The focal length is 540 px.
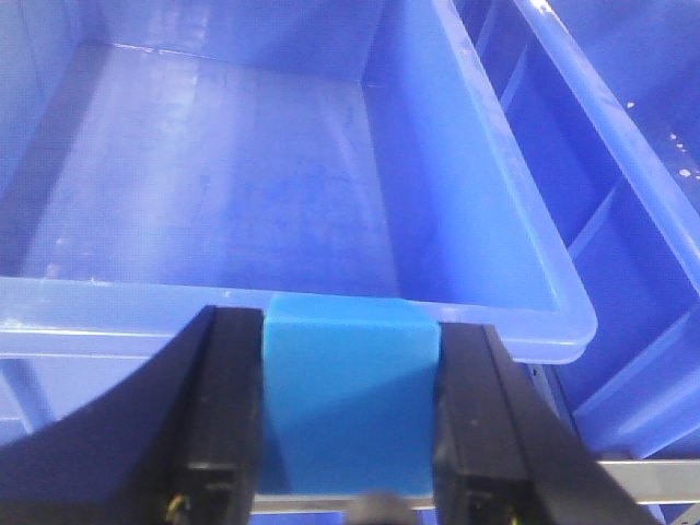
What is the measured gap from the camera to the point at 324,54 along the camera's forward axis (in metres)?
0.609

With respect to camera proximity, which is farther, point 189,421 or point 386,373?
point 386,373

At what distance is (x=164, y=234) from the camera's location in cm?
42.5

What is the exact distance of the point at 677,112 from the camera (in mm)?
690

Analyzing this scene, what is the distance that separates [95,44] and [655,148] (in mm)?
666

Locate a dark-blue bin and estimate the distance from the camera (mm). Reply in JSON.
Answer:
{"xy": [109, 312], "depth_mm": 188}

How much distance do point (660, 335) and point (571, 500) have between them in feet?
0.980

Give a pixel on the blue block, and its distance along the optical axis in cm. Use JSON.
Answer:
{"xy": [347, 372], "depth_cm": 10.1}

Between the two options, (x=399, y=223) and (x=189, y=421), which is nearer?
(x=189, y=421)

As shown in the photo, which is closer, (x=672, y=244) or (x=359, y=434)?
(x=359, y=434)

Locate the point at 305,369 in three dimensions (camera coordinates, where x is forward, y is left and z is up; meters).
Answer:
(0.100, 0.006, -0.024)

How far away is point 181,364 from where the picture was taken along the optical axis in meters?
0.086

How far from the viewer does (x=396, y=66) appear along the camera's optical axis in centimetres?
51.0

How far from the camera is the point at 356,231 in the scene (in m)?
0.470

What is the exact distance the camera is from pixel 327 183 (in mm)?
506

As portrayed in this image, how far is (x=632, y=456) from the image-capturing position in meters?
0.362

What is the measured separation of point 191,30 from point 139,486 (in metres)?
0.591

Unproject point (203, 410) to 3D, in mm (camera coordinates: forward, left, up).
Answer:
(82, 20, -26)

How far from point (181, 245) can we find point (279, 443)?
338mm
